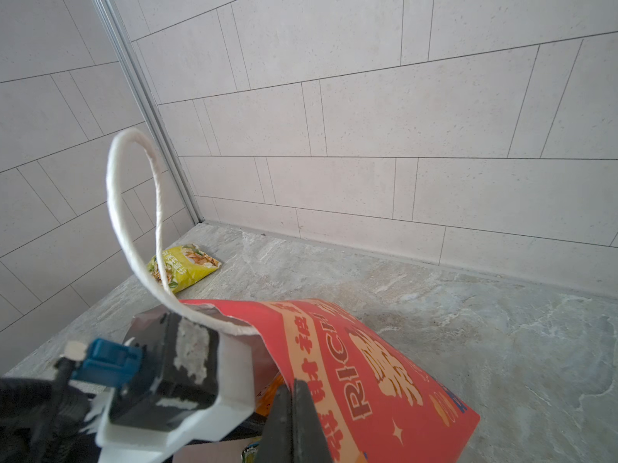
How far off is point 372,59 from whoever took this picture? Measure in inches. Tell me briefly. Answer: The distance from the camera to point 372,59 is 17.1 inches.
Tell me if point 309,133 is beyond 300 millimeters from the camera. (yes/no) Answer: yes
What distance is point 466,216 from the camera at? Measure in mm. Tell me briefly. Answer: The z-distance from the camera to point 466,216 is 489 millimeters.
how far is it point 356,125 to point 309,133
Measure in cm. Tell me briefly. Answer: The straight-line distance between point 356,125 and point 309,133 is 10.0 centimeters.
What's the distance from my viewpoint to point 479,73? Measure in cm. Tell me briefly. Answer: Relative to the camera, point 479,73 sits at a depth of 38.7 centimeters.
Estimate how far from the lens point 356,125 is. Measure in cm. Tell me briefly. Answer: The distance between the lens and point 356,125 is 49.5 centimeters.
